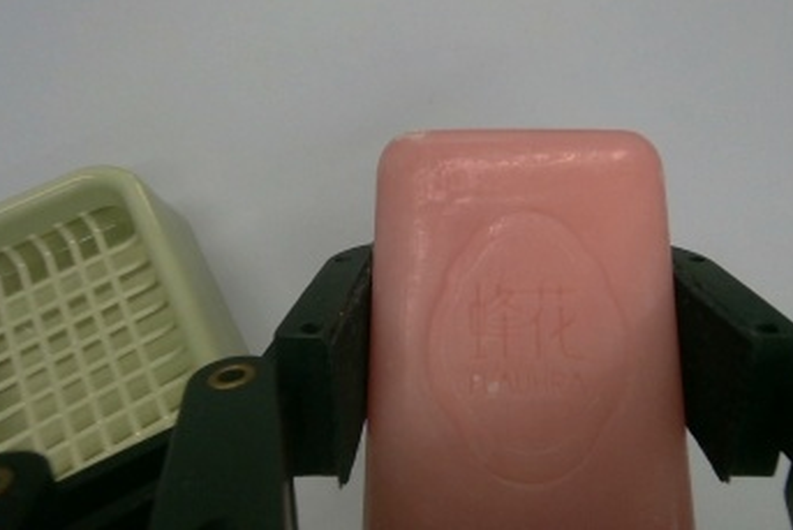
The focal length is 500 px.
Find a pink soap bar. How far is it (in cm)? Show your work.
Position in the image: (525, 415)
Opposite edges: (373, 330), (676, 330)
Span in pixels = 676 - 373 = 303 px
Real span ≈ 4.9 cm
Depth = focal length * real span / span in pixels = 500 * 4.9 / 303 = 8.1 cm
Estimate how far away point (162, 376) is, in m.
0.161
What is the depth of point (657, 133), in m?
0.228
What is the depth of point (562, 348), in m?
0.077
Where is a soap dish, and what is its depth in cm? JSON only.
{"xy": [100, 320], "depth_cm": 16.8}
